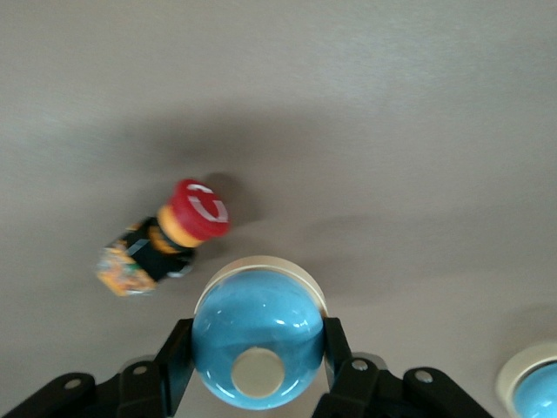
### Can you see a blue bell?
yep

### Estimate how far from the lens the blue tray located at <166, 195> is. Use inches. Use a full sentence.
I don't see a blue tray.

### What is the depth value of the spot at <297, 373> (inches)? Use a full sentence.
The spot at <297, 373> has a depth from the camera of 5.1 inches.

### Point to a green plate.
No green plate in view, so I can't say.

